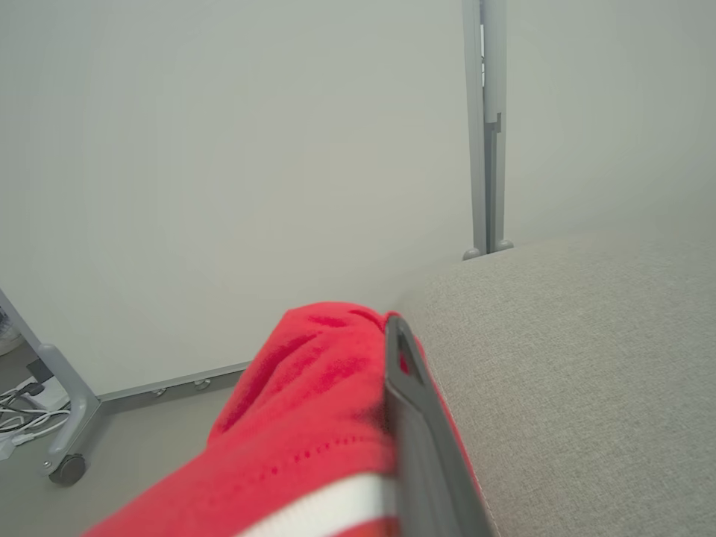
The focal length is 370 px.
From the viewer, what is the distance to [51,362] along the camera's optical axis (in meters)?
0.808

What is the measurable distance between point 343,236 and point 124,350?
553 millimetres

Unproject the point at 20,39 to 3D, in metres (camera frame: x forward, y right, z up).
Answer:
(0.576, -0.508, 0.346)

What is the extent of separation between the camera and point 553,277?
16.08 inches

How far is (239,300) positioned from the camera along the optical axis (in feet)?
2.627

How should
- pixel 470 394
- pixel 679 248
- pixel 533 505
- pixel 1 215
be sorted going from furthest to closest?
pixel 1 215, pixel 679 248, pixel 470 394, pixel 533 505

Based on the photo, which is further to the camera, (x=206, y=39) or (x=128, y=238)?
(x=128, y=238)

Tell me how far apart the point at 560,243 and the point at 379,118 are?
384 mm

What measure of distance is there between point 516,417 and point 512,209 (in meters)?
0.607

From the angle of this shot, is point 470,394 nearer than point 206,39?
Yes

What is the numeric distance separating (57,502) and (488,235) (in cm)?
105.1

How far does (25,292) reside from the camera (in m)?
0.743

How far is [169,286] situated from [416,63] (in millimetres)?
636

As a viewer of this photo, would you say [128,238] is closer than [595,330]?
No

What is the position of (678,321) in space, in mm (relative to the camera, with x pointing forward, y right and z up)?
(297, 281, -45)

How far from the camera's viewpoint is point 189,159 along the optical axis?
2.216ft

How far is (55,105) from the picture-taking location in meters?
0.618

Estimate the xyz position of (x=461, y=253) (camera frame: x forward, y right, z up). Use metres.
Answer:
(0.811, 0.232, 0.033)

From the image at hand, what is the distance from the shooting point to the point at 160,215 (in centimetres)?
70.9

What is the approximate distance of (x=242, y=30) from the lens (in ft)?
1.981

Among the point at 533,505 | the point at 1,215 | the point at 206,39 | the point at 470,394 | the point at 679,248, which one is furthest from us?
the point at 1,215

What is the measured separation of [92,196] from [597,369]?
80.8 cm

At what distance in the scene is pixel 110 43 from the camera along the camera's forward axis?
0.593 metres
